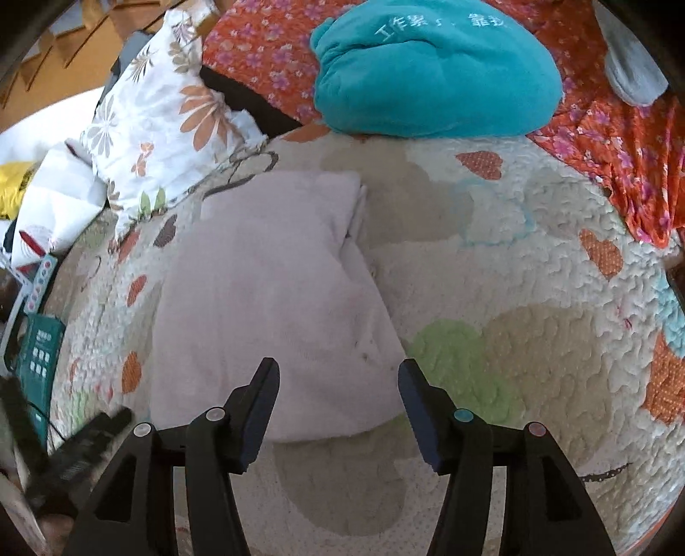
- Say whether point [276, 492] is located less than 6.4cm from the camera that shot this. Yes or no?
- no
- Judging by depth only, is point [331, 427] nearer to the viewer than point [447, 419]? Yes or no?
- no
- What is the depth value of point [191, 243]?
- 25.3cm
- What's the z-distance of point [433, 296] from the camera?
- 19.5cm
- From where this photo was taken, how far away is point [323, 272]?
- 18.1cm
- How far away from the viewer does point [151, 465] sit?
- 4.7cm
